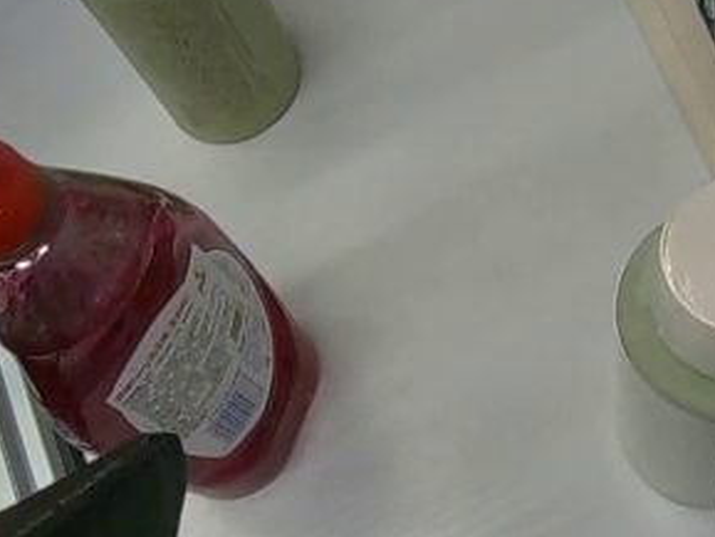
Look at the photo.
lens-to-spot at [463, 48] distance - 48 centimetres.
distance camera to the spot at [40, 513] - 11 centimetres.
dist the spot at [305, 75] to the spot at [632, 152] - 17 centimetres.
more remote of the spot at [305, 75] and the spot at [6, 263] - The spot at [305, 75].
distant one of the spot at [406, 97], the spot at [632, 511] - The spot at [406, 97].
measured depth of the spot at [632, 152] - 43 centimetres.
